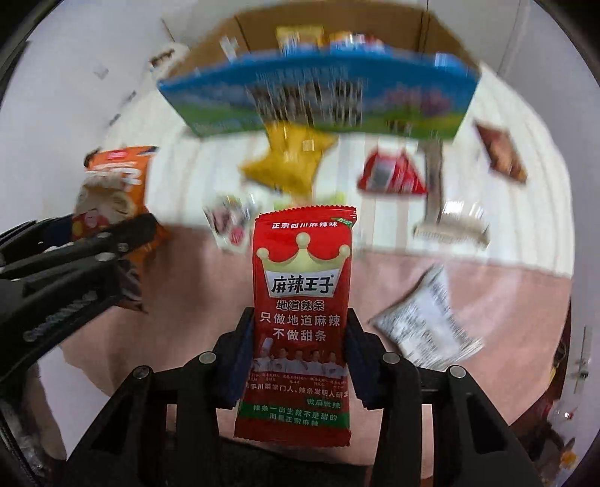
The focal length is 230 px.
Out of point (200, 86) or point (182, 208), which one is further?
point (182, 208)

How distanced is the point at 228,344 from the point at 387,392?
0.202 ft

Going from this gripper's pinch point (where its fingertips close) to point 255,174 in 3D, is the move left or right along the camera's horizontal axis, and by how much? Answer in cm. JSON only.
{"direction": "left", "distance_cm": 5.4}

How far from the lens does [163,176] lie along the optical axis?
30.8cm

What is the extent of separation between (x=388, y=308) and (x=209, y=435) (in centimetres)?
22.0

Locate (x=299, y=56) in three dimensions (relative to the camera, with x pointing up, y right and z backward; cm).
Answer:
(19.8, 0.1, -17.2)

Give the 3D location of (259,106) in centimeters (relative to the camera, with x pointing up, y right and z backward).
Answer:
(18.3, -4.8, -24.8)

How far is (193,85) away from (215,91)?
31mm

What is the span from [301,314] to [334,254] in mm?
31

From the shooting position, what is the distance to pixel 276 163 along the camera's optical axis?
0.851ft

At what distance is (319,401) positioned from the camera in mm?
85

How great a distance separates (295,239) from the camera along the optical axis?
0.351ft

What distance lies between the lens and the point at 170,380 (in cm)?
6.5

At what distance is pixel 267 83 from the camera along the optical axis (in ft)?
0.690

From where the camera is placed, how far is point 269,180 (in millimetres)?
272

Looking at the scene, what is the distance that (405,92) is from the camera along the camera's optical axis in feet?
0.632

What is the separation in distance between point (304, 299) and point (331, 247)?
0.026 metres

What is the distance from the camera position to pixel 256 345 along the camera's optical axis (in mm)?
101

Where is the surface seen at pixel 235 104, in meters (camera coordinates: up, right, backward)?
(0.188, -0.079, -0.244)

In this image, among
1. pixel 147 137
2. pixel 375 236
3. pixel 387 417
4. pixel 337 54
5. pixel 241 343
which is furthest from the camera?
pixel 147 137

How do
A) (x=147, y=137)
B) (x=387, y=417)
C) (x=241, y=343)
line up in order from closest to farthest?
(x=387, y=417) < (x=241, y=343) < (x=147, y=137)

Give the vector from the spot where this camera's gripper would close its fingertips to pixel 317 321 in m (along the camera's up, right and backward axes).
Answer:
(0.006, 0.008, 0.029)

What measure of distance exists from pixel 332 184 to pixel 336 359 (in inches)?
8.39

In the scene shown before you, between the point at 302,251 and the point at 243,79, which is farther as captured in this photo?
the point at 243,79

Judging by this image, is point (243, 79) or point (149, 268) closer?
point (243, 79)

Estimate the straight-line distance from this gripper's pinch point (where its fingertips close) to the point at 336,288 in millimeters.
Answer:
38

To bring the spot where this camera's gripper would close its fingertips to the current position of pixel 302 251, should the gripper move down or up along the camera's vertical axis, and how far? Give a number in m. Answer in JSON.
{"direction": "up", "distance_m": 0.037}
